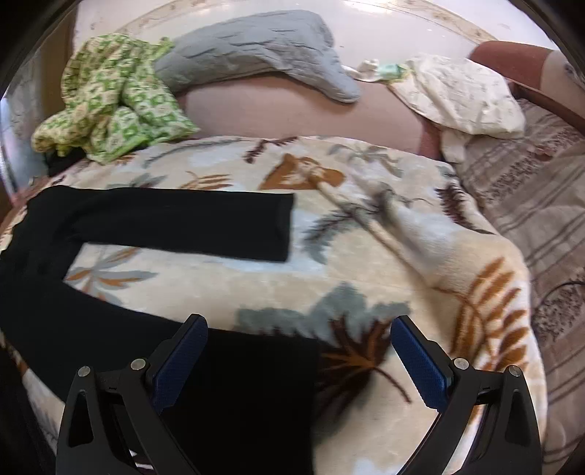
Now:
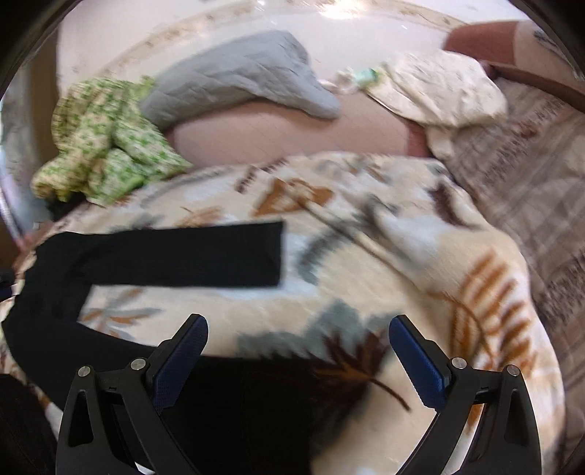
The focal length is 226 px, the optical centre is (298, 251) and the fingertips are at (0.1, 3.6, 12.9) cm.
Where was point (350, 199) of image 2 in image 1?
[362, 185]
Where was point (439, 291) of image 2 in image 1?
[448, 288]
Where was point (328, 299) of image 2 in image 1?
[336, 281]
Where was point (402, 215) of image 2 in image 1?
[414, 209]
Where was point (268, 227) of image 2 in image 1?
[279, 202]
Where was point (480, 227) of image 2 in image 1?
[489, 234]
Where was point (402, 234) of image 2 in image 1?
[416, 227]
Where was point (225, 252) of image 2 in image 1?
[231, 220]
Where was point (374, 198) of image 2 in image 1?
[389, 188]
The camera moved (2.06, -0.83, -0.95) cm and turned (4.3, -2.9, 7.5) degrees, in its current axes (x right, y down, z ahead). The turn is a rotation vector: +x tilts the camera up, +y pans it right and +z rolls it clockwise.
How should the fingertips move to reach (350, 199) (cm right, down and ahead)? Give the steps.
Match in image 1: (362, 185)
Lens distortion: too large to triangulate
Estimated depth ≈ 32.4 cm
Right of the camera ≈ 7.8 cm
Down from the camera ≈ -7.8 cm
Offset = (right, down, depth) − fingertips = (7.8, -7.8, 32.4) − (0.1, 3.6, 12.9) = (7.7, -11.4, 19.5) cm
Would closing now pinch that exact spot? no
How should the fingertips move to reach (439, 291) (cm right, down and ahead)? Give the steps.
Match in image 1: (448, 288)
Lens distortion: too large to triangulate
Estimated depth ≈ 15.7 cm
Right of the camera ≈ 11.6 cm
Down from the camera ≈ 3.3 cm
Offset = (right, down, depth) − fingertips = (11.6, 3.3, 15.7) − (0.1, 3.6, 12.9) = (11.5, -0.3, 2.8) cm
Would closing now pinch that exact spot? no
